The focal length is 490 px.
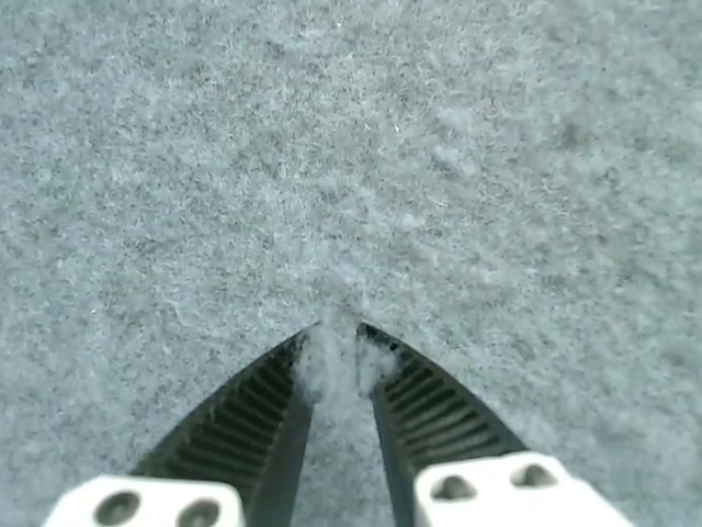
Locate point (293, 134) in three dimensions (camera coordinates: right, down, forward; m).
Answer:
(-0.019, -0.042, 0.161)

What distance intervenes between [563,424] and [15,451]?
0.170 metres

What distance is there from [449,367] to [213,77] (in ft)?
0.402

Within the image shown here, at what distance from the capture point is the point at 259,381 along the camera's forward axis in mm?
110

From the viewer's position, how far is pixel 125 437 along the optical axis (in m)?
0.156

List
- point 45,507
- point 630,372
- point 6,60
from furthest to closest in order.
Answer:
point 6,60 > point 45,507 > point 630,372

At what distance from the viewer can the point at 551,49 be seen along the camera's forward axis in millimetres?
152

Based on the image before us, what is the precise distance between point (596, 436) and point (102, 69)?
0.648ft

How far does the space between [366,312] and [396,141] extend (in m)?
0.054

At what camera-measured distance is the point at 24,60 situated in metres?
0.182

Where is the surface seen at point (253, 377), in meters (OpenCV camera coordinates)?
(-0.022, 0.026, 0.111)

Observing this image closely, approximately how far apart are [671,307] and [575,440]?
0.148 feet

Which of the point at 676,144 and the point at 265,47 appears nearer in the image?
the point at 676,144

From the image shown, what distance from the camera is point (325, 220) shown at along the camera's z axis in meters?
0.155

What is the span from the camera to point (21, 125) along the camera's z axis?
0.583ft

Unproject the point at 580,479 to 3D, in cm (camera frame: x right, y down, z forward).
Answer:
(6.2, 5.8, 13.4)

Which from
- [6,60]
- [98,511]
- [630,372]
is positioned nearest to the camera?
[98,511]

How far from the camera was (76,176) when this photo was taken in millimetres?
171

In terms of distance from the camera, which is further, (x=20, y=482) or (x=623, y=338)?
(x=20, y=482)

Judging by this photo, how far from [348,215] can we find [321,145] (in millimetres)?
25

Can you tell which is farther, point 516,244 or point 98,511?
point 516,244

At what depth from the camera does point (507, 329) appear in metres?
0.143

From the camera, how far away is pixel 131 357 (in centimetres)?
16.0
